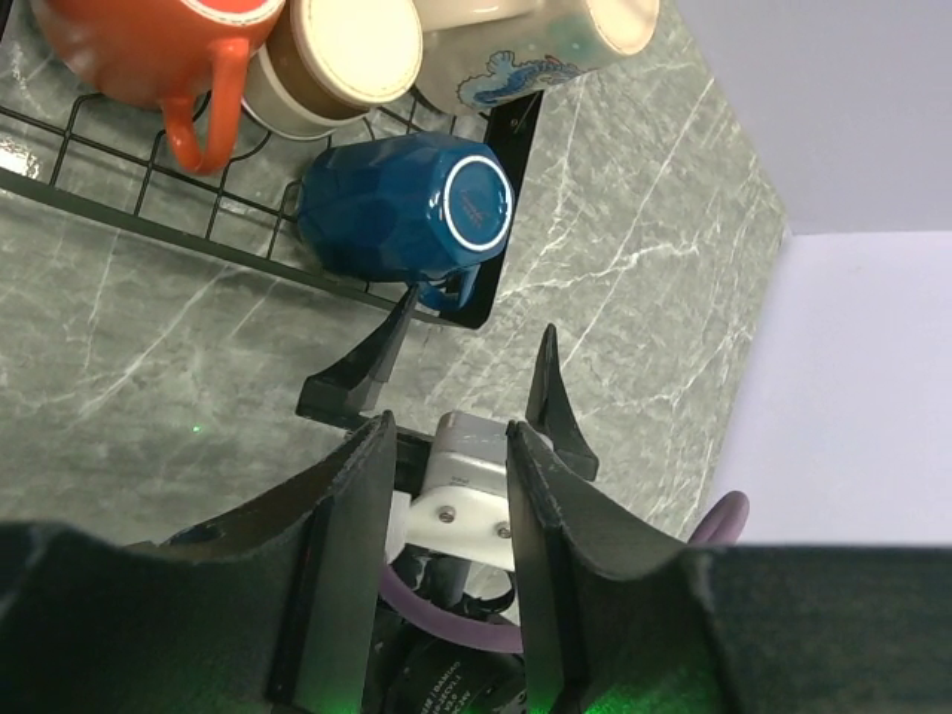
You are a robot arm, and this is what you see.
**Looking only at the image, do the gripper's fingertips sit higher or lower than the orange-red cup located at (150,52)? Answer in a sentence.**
In the image, the gripper's fingertips appear lower than the orange-red cup located at (150,52).

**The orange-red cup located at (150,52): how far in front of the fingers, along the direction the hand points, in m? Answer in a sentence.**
To be level with the orange-red cup located at (150,52), the gripper must still advance 0.156 metres.

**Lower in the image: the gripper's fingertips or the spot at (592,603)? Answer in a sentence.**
In the image, the spot at (592,603) appears lower than the gripper's fingertips.

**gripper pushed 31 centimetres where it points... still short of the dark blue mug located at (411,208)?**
no

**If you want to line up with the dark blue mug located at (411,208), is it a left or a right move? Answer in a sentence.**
To center on the dark blue mug located at (411,208), the arm must translate left.

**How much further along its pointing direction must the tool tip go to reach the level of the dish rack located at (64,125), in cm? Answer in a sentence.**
The along-axis distance from the fingertips to the dish rack located at (64,125) works out to 18.5 centimetres.

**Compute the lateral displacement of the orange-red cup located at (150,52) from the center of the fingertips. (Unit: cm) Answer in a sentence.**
Taken left-right from the claw, the orange-red cup located at (150,52) is located 12.4 centimetres to the left.

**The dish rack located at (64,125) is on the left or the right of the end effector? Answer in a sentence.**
The dish rack located at (64,125) lies to the gripper's left.

